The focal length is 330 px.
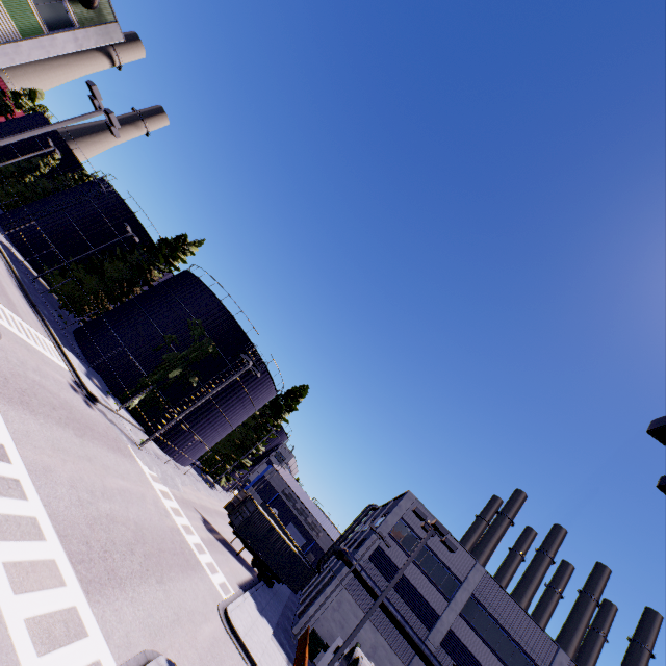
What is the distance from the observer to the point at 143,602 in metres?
11.5

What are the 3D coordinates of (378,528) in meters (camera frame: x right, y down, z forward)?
(4.23, 18.24, 31.12)

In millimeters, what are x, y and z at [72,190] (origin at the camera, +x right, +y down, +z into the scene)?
(-32242, -17569, 41188)

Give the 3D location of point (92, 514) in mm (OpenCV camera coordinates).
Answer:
(-9054, 6825, 12516)

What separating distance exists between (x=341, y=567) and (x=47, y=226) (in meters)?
48.6

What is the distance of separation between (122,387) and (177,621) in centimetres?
2114

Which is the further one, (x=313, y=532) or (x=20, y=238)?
(x=313, y=532)

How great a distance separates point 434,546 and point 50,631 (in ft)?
101

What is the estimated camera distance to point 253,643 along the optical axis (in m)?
17.1

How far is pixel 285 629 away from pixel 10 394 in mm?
25620

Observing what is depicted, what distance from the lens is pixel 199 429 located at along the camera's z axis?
32.6 m

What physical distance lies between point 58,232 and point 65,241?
1241mm

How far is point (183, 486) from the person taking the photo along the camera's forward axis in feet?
95.6

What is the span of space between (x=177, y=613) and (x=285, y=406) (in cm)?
3611

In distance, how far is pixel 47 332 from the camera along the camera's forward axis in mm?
24125

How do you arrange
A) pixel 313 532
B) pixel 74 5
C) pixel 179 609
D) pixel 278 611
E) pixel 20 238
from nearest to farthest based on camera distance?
pixel 179 609 → pixel 74 5 → pixel 278 611 → pixel 20 238 → pixel 313 532

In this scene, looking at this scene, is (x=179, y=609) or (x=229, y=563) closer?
(x=179, y=609)

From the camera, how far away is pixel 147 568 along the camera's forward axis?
13391mm

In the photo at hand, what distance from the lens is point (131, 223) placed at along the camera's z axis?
1613 inches

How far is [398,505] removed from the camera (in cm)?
3222

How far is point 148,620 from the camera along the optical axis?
36.2 feet

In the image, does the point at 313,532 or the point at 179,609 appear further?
the point at 313,532

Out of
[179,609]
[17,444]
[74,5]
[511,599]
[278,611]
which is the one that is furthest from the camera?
[511,599]
